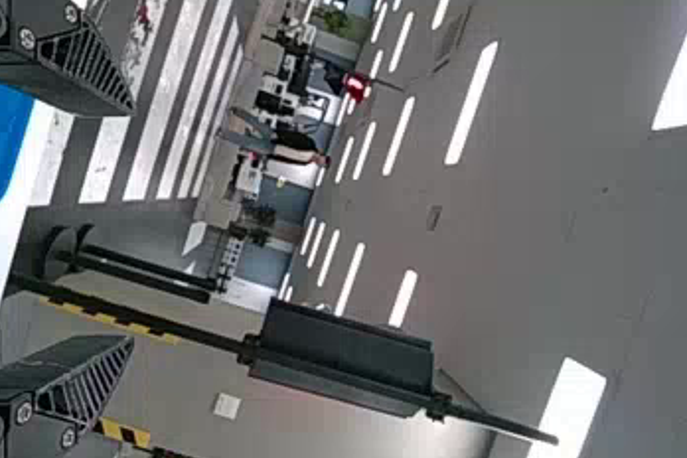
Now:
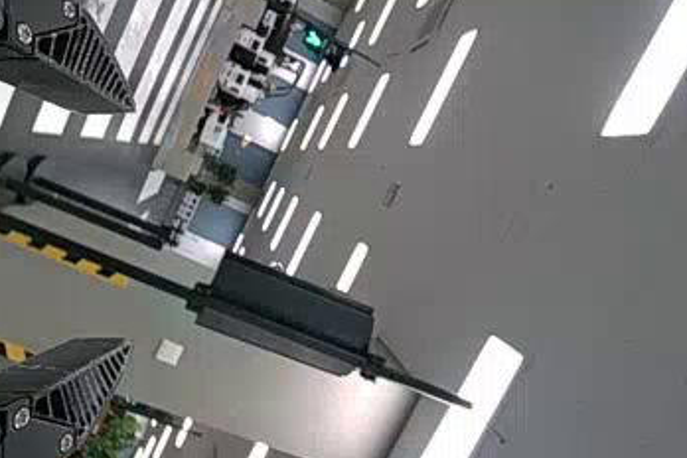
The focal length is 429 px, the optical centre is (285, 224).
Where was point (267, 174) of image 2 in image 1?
[306, 211]
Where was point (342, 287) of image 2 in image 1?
[394, 321]
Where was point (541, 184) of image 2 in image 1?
[594, 189]
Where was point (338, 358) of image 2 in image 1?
[400, 399]
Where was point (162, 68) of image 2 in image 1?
[193, 123]
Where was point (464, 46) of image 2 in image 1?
[487, 59]
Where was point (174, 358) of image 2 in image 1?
[232, 411]
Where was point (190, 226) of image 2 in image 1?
[236, 271]
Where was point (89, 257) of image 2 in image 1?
[139, 320]
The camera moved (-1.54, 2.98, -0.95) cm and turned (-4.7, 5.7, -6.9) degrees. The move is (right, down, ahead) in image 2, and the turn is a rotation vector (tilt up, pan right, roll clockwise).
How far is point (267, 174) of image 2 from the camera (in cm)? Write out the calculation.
Match in image 1: (306, 211)
Lens distortion: small
Corrected for the turn = (306, 211) rotated by (4.7, -5.7, 6.9) degrees = (267, 176)
Disparity in y = 176 - 174 = 2 px, too small to triangulate
Depth by eye ≈ 876.1 cm
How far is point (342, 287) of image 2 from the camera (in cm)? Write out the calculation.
Match in image 1: (394, 321)
Lens distortion: small
Corrected for the turn = (394, 321) rotated by (4.7, -5.7, 6.9) degrees = (338, 293)
Disparity in y = 293 - 287 = 6 px, too small to triangulate
Depth by eye ≈ 419.4 cm
